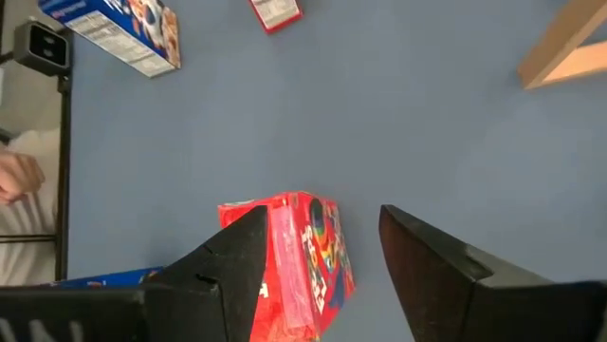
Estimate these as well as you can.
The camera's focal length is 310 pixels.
| the box at (306, 289) lateral position vs fingertips | 0.008 m left |
| approach-axis distance from fingertips to the box at (306, 289) | 0.009 m |
